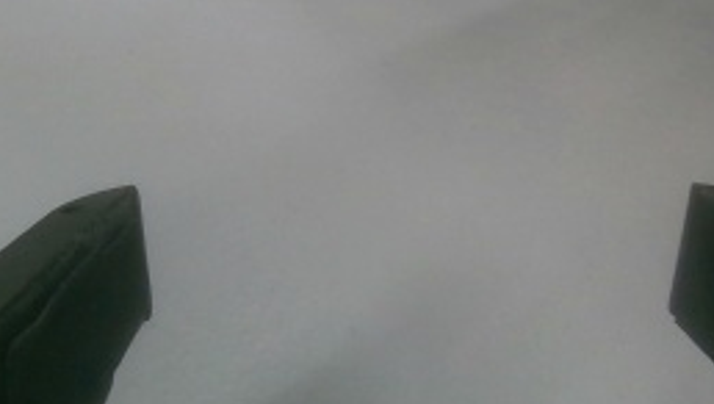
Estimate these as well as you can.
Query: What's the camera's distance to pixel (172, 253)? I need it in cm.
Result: Somewhere near 16.5 cm.
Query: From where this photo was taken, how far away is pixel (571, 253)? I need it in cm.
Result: Maybe 18.3 cm.
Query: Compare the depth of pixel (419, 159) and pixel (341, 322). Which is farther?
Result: Pixel (419, 159) is more distant.
